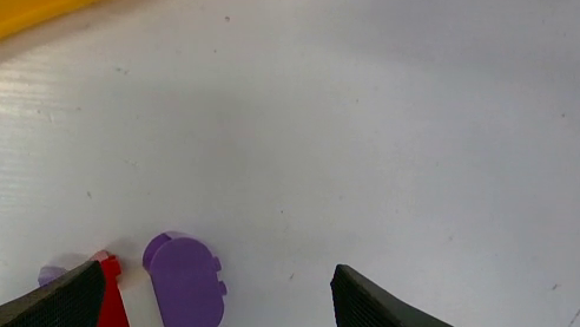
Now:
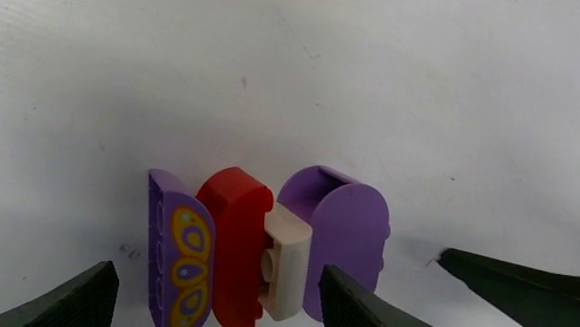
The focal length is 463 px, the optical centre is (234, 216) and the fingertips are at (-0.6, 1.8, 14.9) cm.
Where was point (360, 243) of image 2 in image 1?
[195, 278]
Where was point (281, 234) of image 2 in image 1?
[123, 287]
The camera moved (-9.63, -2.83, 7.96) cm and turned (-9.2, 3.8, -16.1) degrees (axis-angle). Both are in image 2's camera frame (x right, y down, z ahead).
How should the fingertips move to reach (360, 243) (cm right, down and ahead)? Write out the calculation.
Same point in image 1: (195, 278)
Lens distortion: small
Corrected for the turn = (195, 278) rotated by (9.2, -3.8, 16.1) degrees = (159, 187)
Parallax in x = 159 − 360 = -201 px
Pixels from centre = 159 − 234 = -75 px
Depth = (focal length × move right − pixels from centre × move ahead) / parallax = (463 × (-9.63) − (-75) × 7.96) / (-201) = (-4458.69 − (-597)) / (-201) = -3861.69 / (-201) = 19.2 cm
Right of the camera = (x − centre x) × depth / focal length = (360 − 234) × 19.2 / 463 = 5.2 cm
Down from the camera = (y − centre y) × depth / focal length = (243 − 216) × 19.2 / 463 = 1.1 cm
Offset = (right, down, depth) − fingertips = (5.2, 1.1, 19.2) − (-0.6, 1.8, 14.9) = (5.8, -0.7, 4.3) cm
Would the fingertips close on that exact spot? no
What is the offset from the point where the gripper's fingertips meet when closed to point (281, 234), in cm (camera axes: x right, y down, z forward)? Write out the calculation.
Same point in image 1: (123, 287)
Lens distortion: small
Corrected for the turn = (123, 287) rotated by (9.2, -3.8, 16.1) degrees = (86, 175)
Parallax in x = 86 − 281 = -195 px
Pixels from centre = 86 − 234 = -148 px
Depth = (focal length × move right − pixels from centre × move ahead) / parallax = (463 × (-9.63) − (-148) × 7.96) / (-195) = (-4458.69 − (-1178.08)) / (-195) = -3280.61 / (-195) = 16.8 cm
Right of the camera = (x − centre x) × depth / focal length = (281 − 234) × 16.8 / 463 = 1.7 cm
Down from the camera = (y − centre y) × depth / focal length = (234 − 216) × 16.8 / 463 = 0.7 cm
Offset = (right, down, depth) − fingertips = (1.7, 0.7, 16.8) − (-0.6, 1.8, 14.9) = (2.3, -1.1, 1.9) cm
Would the fingertips close on that exact spot? no
